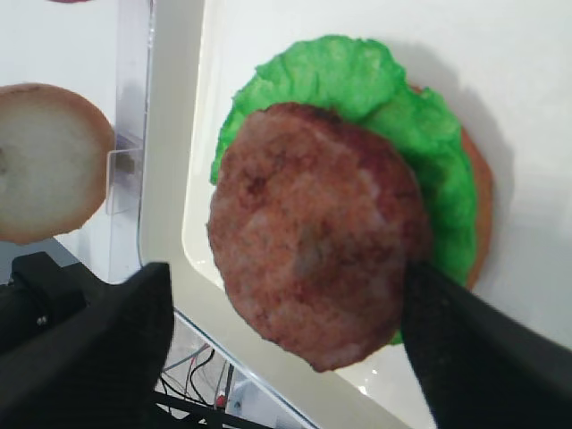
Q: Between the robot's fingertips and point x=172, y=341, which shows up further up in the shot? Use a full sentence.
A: The robot's fingertips are further up in the shot.
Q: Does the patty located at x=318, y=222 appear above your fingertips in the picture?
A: Yes.
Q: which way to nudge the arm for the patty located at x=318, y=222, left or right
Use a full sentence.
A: To reach the patty located at x=318, y=222, the hand has to go right.
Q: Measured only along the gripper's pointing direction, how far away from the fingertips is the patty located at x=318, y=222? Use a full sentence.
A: Moving straight along its axis, the tool tip reaches the level of the patty located at x=318, y=222 after 2.3 centimeters.
